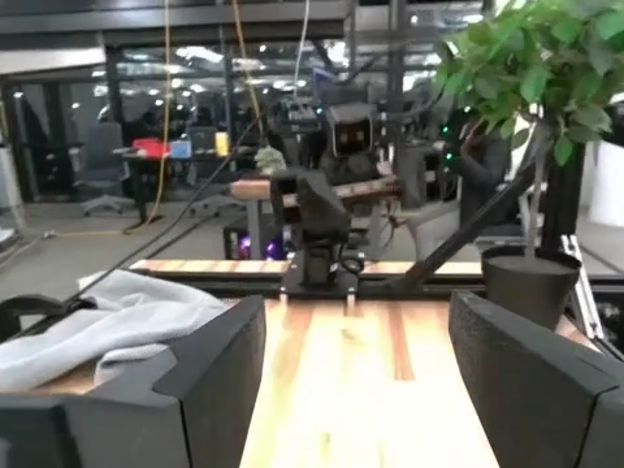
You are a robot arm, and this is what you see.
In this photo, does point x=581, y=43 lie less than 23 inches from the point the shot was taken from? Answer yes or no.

yes

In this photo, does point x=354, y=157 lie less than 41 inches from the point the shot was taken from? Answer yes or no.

yes

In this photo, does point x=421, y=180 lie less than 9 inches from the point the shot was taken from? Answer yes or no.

no

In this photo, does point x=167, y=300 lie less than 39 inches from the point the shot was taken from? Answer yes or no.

yes

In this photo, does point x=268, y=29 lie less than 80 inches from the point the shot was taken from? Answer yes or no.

no

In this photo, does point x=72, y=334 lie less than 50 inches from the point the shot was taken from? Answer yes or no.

yes

